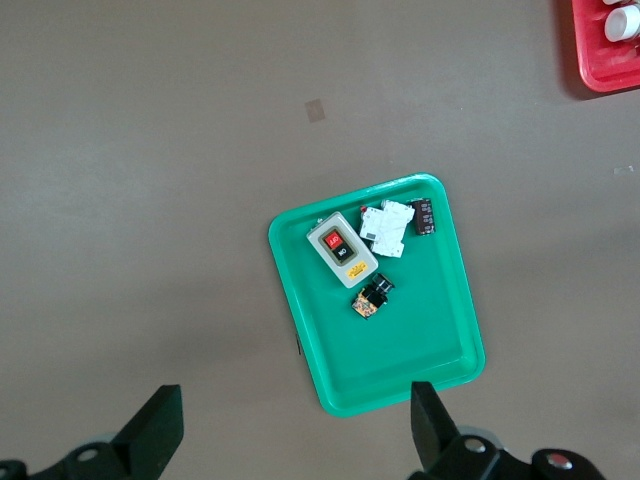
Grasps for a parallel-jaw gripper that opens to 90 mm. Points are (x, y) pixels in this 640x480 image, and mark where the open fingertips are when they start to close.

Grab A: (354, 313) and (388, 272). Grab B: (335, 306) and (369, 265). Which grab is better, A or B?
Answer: A

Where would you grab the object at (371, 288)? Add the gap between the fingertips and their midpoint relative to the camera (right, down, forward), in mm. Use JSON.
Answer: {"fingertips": [[355, 314], [388, 271]], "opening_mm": 84, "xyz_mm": [74, 74, 592]}

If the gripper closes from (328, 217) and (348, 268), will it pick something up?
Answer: No

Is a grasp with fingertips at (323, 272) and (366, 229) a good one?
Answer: Yes

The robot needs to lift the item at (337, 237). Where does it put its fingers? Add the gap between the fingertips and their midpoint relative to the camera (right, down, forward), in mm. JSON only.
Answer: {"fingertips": [[319, 262], [362, 230]], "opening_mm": 79, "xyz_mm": [26, 3, 565]}

